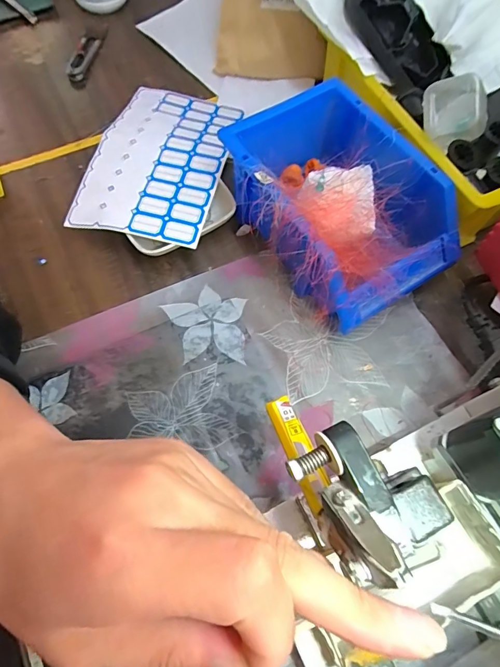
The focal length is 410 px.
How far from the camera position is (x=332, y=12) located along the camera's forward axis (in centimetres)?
37.3

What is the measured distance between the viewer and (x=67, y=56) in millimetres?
471

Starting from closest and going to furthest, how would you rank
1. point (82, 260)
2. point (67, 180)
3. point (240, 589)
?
point (240, 589), point (82, 260), point (67, 180)

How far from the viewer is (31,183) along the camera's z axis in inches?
15.67

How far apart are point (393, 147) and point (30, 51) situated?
0.45 m

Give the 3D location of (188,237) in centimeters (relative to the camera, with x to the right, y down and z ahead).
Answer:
(-5.2, -8.1, 34.4)

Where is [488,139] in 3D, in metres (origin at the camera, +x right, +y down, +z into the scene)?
(0.197, -0.160, 0.337)

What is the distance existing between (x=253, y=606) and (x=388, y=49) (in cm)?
44.1

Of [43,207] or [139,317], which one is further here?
[43,207]

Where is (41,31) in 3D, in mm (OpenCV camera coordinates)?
(-256, -369, 501)

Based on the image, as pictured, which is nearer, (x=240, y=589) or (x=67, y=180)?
(x=240, y=589)

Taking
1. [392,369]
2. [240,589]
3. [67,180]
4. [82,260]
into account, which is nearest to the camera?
[240,589]

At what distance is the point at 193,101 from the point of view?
1.420 ft

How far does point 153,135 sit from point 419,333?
12.06 inches

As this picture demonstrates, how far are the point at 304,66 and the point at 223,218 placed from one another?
0.22 m

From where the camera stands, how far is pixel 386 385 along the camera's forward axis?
319 millimetres

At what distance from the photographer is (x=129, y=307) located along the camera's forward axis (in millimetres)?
338

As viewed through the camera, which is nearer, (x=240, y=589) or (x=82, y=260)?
(x=240, y=589)

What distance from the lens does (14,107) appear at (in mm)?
444

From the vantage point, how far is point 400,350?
332mm

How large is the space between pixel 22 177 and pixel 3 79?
0.15 meters

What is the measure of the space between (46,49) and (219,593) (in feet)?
1.98

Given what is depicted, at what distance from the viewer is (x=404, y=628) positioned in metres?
0.12
